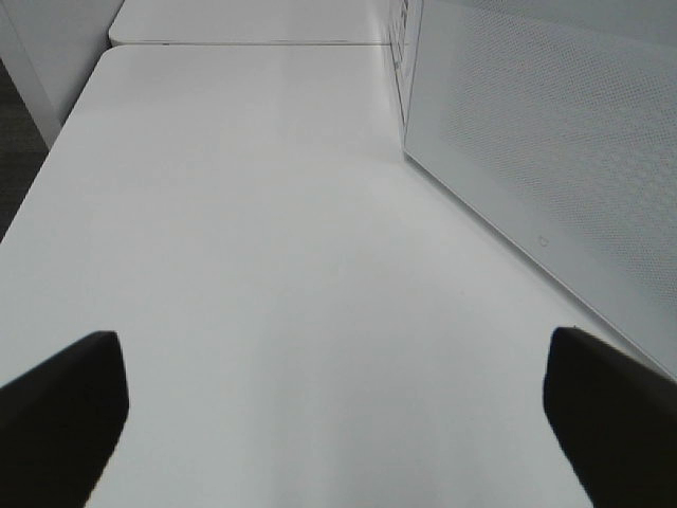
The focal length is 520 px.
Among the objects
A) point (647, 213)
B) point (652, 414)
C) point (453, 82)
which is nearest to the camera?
point (652, 414)

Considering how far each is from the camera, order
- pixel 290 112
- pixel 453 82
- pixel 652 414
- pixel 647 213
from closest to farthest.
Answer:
pixel 652 414, pixel 647 213, pixel 453 82, pixel 290 112

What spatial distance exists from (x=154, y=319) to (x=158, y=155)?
0.664 ft

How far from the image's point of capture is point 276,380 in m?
0.364

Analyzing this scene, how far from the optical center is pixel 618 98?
1.020 ft

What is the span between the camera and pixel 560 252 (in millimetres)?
402

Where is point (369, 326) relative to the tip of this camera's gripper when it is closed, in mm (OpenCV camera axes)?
(25, 41, 274)

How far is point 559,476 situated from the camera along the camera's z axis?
0.324 m

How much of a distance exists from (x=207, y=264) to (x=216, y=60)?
33.1 centimetres

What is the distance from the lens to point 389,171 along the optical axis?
0.518m

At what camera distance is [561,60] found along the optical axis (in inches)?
13.11

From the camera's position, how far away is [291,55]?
26.26 inches

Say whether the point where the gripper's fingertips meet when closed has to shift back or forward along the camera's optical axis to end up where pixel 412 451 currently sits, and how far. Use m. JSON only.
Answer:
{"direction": "forward", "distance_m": 0.212}

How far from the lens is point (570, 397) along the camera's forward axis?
11.0 centimetres

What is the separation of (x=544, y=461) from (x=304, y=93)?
447 millimetres

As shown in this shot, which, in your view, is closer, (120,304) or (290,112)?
(120,304)

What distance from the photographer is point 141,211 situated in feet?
1.572

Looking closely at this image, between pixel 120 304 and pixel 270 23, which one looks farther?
pixel 270 23

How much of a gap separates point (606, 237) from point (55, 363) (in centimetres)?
35.3

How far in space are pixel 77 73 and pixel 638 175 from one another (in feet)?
1.970

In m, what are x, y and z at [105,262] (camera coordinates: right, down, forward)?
(-0.192, 0.027, 0.437)

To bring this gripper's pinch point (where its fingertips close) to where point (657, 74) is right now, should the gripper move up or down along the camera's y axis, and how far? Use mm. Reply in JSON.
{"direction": "up", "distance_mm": 117}

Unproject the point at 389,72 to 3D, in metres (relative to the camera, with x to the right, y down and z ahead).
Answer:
(0.065, -0.193, 0.639)

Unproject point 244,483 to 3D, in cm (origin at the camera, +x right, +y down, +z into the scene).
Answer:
(-5.6, 15.3, 31.9)

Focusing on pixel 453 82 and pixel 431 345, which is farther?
pixel 453 82

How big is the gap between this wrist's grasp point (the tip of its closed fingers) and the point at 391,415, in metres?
0.248

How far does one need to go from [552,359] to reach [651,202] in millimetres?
251
